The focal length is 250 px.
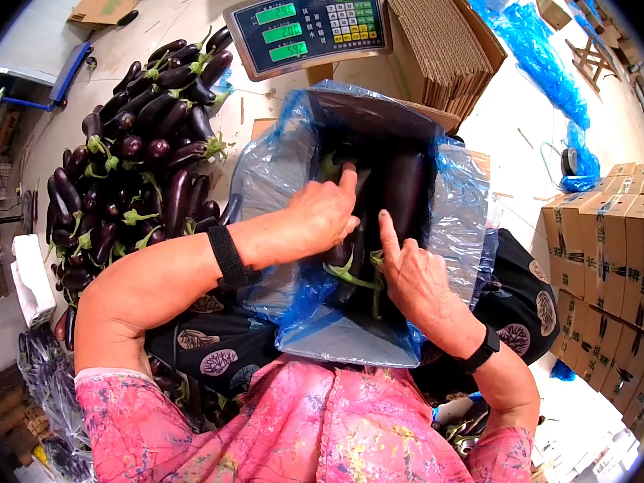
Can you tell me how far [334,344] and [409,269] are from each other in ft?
0.421

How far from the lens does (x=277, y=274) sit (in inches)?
13.30

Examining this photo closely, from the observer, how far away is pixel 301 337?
0.970 ft

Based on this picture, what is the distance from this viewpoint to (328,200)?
0.274 metres

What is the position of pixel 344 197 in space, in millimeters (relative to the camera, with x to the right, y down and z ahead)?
(26, -52, 285)

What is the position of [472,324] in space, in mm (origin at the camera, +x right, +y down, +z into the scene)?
(179, 97, 243)

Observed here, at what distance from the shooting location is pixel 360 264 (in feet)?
1.277

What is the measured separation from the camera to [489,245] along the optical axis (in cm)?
30.2

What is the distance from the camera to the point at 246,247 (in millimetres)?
210

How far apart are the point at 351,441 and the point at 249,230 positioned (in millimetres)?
229

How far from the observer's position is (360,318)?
0.388 meters

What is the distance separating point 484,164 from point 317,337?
0.337m

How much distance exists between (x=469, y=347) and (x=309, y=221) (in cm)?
23.4

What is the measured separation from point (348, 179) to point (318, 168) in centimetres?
6.7

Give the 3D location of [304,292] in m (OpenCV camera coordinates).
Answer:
(-0.026, 0.080, 0.379)

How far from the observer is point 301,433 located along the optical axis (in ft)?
0.605

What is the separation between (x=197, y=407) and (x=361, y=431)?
0.772 meters

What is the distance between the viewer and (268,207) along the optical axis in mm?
336
